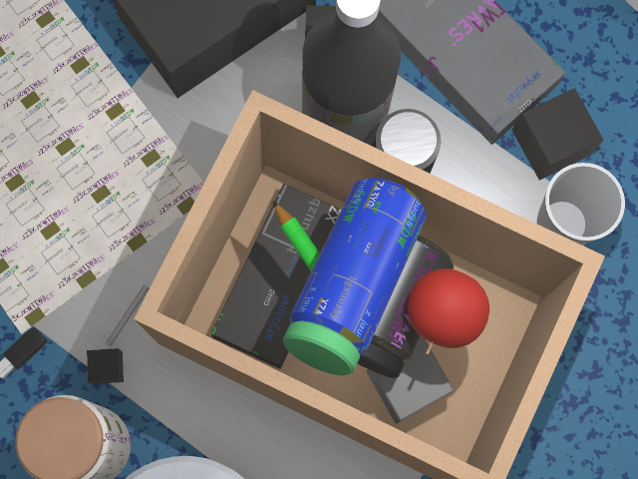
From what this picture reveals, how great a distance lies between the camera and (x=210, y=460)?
3.500ft

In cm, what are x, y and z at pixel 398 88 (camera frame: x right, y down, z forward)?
(7.3, -14.0, 114.8)

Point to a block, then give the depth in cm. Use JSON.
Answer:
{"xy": [105, 366], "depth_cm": 106.8}

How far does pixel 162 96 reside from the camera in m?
1.143

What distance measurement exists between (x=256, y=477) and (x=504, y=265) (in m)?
0.282

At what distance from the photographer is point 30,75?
1.145 meters

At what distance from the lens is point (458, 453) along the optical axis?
108.2 centimetres

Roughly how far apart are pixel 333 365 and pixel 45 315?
311 millimetres

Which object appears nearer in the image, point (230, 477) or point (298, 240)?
point (298, 240)

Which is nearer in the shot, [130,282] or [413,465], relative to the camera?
[413,465]

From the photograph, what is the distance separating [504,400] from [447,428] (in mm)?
84

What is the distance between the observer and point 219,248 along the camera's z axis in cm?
109.5

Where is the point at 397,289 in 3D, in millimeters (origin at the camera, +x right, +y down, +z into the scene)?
(62, 40, 986)

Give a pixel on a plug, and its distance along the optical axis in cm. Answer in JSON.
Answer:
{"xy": [22, 351], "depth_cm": 108.5}

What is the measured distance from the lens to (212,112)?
1.141m

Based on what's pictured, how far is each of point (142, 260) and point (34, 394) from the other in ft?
0.492

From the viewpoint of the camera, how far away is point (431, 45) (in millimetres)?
1116

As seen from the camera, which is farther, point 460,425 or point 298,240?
point 460,425

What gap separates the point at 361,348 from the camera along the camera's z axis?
3.016 ft
